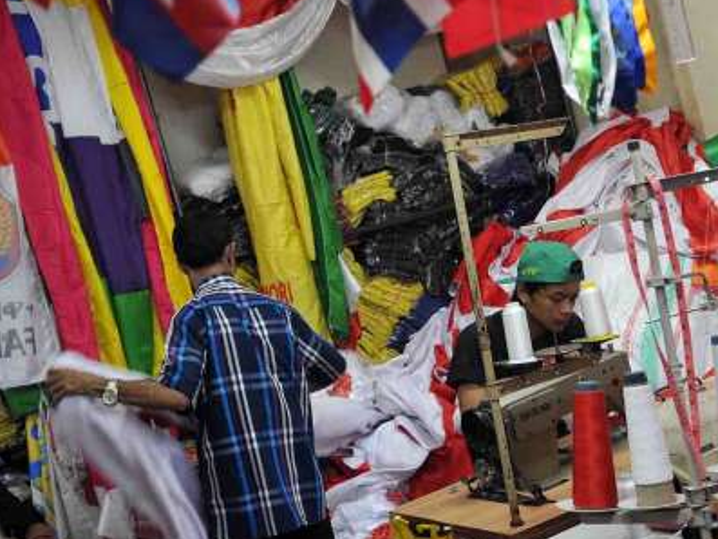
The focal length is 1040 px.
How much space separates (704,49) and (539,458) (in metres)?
2.94

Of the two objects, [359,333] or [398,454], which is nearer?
[398,454]

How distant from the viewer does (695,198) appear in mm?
4196

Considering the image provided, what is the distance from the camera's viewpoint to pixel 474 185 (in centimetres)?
502

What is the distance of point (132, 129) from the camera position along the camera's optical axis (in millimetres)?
4346

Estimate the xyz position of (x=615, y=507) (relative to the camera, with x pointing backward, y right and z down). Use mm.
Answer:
(-2156, 534, 495)

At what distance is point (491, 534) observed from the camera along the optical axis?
247cm

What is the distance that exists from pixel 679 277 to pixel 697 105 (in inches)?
122

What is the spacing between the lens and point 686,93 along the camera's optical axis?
482 cm

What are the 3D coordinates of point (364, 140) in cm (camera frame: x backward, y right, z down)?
(-487, 3, -60)

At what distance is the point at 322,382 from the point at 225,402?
43 centimetres

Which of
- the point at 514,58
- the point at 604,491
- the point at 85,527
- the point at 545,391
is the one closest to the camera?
the point at 514,58

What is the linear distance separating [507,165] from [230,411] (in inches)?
109

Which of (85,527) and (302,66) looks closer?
(85,527)

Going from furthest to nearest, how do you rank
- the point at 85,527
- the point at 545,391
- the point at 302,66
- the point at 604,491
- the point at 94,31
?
1. the point at 302,66
2. the point at 94,31
3. the point at 85,527
4. the point at 545,391
5. the point at 604,491

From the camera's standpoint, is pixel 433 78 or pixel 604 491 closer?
pixel 604 491

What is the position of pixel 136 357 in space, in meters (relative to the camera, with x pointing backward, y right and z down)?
(-4.20, -0.89, 0.35)

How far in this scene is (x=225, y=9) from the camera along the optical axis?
1.13 m

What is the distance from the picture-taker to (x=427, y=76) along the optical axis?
5500 mm

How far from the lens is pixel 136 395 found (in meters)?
2.48

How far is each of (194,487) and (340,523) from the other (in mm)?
1359

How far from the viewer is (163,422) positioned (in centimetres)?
261

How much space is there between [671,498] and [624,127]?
309cm
